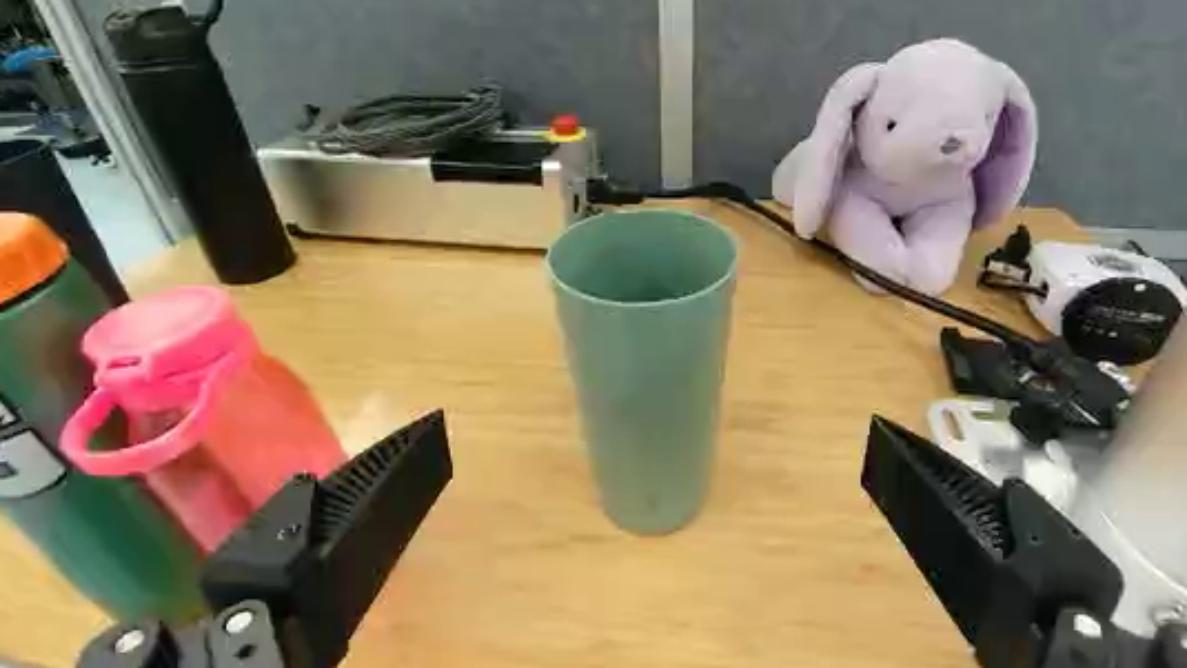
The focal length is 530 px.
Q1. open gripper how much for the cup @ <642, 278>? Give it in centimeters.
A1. 7 cm

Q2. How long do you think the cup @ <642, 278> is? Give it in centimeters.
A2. 17 cm

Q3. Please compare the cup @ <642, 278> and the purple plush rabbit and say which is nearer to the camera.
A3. the cup

